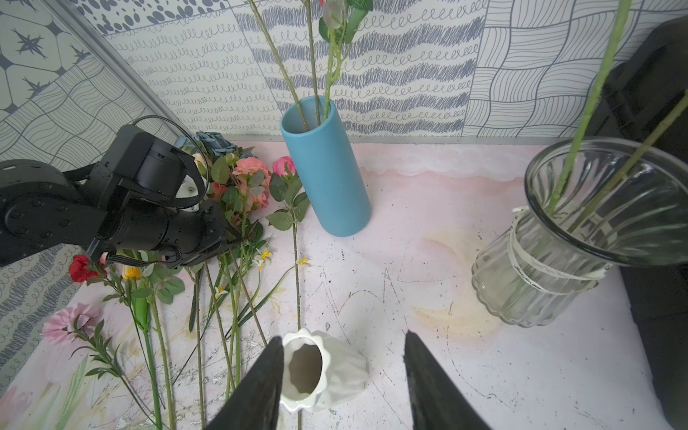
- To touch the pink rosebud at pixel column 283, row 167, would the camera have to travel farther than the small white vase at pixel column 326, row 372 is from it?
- Yes.
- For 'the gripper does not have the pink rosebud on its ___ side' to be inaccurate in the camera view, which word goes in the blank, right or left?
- Left.
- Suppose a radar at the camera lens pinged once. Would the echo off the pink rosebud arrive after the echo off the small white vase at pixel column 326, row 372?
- Yes.
